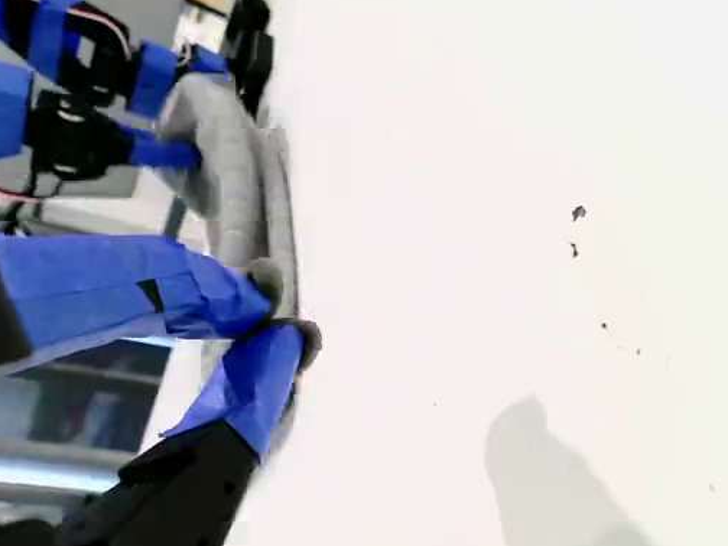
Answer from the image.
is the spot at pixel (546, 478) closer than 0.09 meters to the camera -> No.
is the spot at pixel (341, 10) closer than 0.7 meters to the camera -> Yes.
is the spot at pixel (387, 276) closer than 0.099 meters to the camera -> No.
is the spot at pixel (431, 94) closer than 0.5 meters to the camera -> Yes.
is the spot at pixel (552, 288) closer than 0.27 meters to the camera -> Yes.
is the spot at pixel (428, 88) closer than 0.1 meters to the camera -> No.
